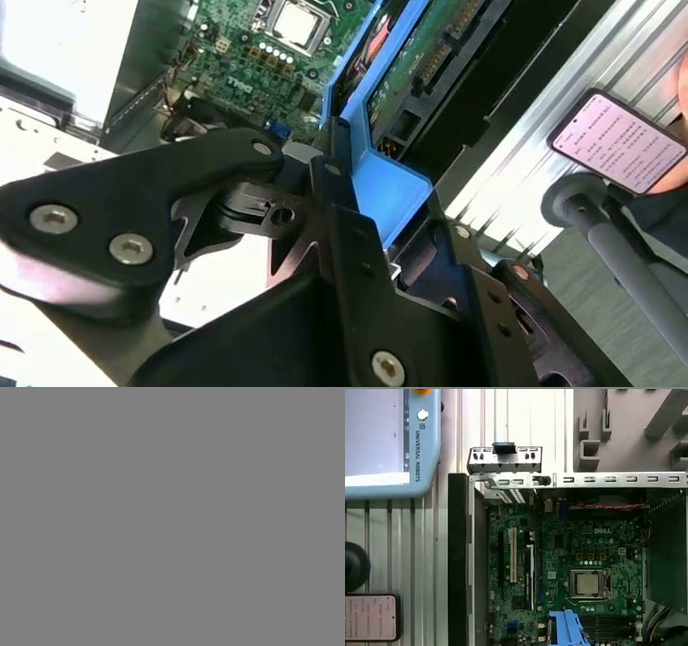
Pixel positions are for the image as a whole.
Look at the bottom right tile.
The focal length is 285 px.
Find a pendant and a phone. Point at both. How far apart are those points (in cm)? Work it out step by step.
Pendant: pixel (373, 440), depth ~ 44.6 cm
Phone: pixel (358, 616), depth ~ 46.2 cm
Offset across the image ~ 28.4 cm
Depth offset = 46.2 - 44.6 = 1.6 cm
Straight-line distance = sqrt(offset across the image**2 + depth offset**2) = sqrt(28.4**2 + 1.6**2) = 28.4 cm
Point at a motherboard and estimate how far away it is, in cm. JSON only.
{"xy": [575, 577], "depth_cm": 44.4}
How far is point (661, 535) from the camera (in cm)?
39.1
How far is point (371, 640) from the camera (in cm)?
46.1
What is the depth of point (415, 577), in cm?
47.4
